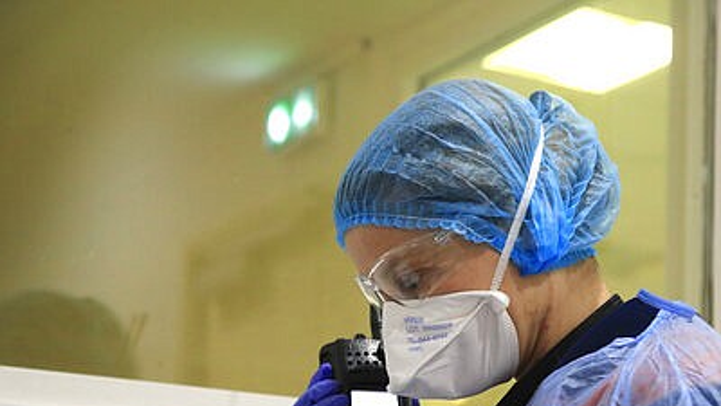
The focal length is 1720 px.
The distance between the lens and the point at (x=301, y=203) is 6.4 ft.
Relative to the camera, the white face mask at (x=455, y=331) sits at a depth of 4.6 ft.
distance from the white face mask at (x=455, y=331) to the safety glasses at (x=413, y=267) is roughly 0.2 ft
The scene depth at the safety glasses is 4.6 ft.
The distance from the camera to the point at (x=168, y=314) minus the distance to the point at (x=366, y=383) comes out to 0.8 ft.
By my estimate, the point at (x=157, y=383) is 5.9 ft from the camera.
